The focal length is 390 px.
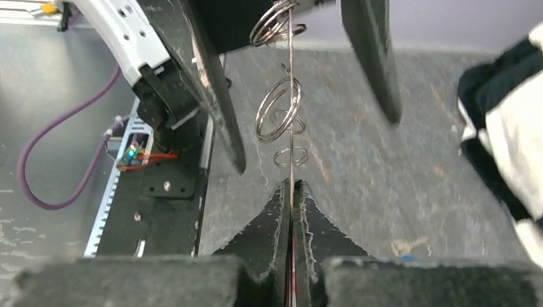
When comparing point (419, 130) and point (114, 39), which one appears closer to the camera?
point (114, 39)

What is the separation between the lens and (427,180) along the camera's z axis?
544 mm

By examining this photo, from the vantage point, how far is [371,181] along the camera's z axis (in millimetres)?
541

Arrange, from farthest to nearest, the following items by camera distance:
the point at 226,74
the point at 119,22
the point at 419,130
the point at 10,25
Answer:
the point at 10,25 → the point at 226,74 → the point at 419,130 → the point at 119,22

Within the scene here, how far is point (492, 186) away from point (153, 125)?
18.45 inches

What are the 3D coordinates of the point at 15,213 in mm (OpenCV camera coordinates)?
(-316, 74, 498)

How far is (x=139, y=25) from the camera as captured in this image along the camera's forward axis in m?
0.438

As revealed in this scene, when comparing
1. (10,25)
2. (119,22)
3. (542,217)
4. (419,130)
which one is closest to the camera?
(119,22)

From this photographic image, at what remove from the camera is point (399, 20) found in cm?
74.5

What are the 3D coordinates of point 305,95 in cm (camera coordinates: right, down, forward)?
(5.8, -9.7, 63.9)

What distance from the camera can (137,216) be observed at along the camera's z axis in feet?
1.613

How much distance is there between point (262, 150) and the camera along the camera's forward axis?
0.569 m

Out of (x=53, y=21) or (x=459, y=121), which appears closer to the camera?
(x=459, y=121)

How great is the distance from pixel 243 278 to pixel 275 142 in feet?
1.777

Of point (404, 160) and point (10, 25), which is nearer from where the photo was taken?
point (404, 160)

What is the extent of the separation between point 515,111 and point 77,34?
0.731 meters

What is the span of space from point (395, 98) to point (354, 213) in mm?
364

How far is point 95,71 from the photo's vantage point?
0.653m

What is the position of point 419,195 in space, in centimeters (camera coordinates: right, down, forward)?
(20.9, 5.9, 52.9)

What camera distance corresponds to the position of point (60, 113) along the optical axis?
1.959 feet

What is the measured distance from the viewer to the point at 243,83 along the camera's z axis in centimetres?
65.3

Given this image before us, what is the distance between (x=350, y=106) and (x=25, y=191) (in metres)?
0.468

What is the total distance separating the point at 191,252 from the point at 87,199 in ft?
0.512
